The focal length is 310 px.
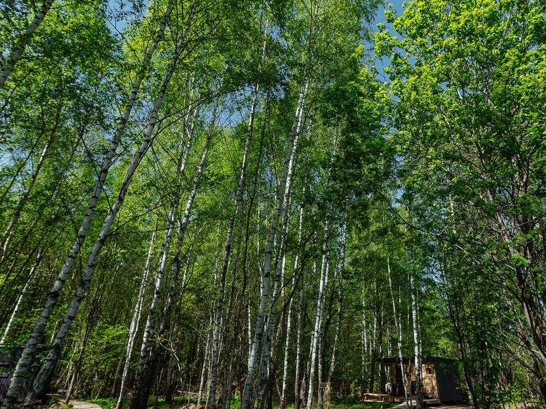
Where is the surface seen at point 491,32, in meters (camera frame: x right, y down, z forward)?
(3.78, -3.00, 4.58)

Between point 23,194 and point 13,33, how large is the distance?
132 inches

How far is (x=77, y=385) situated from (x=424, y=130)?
2078 centimetres

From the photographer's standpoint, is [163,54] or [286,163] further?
[163,54]

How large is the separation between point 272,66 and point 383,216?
983 centimetres

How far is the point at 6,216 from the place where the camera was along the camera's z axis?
12.3 metres

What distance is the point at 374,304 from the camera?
51.2ft

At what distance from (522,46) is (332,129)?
23.1ft

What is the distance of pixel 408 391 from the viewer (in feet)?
37.4

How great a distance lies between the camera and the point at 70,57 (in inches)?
257

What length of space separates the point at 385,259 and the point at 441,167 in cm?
1052

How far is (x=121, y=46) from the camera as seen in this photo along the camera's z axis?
7049 millimetres

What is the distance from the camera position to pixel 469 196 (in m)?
4.71

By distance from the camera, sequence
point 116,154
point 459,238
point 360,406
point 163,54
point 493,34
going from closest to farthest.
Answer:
point 493,34, point 459,238, point 116,154, point 163,54, point 360,406

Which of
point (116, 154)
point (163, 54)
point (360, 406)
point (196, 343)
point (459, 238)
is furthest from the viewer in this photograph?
point (196, 343)

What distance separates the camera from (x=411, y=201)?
20.2 feet

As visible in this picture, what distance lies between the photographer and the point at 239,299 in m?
8.09

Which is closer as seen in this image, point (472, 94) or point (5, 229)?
point (472, 94)

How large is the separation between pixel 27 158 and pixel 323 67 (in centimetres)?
681

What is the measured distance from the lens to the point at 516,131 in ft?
14.6

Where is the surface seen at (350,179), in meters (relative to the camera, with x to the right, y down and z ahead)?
(1.88, -0.61, 7.00)

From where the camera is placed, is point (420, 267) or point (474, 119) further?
point (420, 267)

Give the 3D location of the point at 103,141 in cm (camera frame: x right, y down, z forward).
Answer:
(-433, -173, 936)
